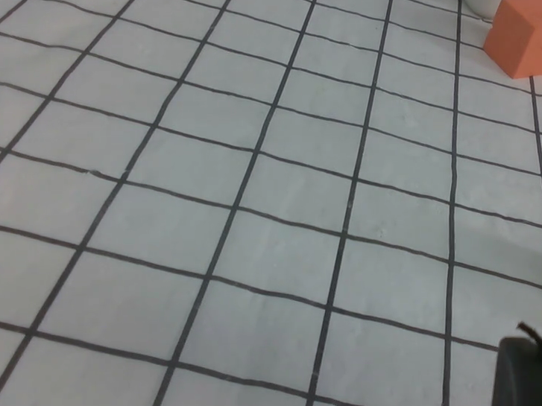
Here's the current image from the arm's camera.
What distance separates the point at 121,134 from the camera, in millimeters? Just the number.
315
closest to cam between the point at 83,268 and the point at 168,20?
point at 83,268
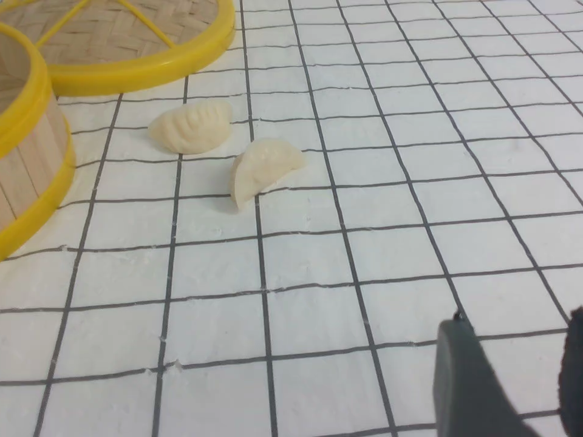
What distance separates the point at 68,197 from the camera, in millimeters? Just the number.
335
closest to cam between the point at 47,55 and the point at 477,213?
point at 477,213
